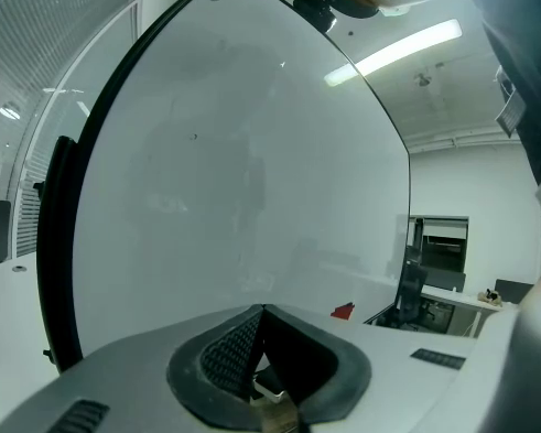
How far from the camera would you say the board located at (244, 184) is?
From where the picture was taken, the board located at (244, 184) is about 203 millimeters away.
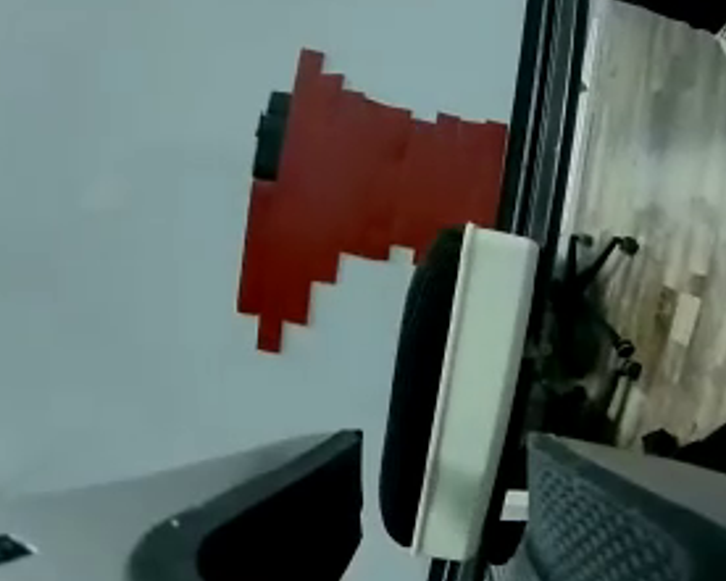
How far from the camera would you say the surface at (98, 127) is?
From where the picture was taken, the surface at (98, 127) is about 151 millimeters away.
